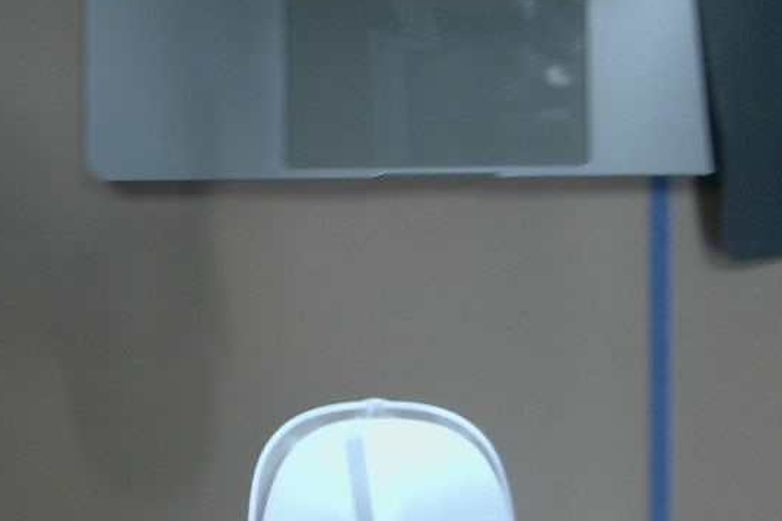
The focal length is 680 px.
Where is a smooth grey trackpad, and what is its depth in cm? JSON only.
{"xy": [413, 70], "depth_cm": 30.1}
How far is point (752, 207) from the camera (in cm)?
31.1
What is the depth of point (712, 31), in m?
0.31
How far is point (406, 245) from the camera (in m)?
0.30
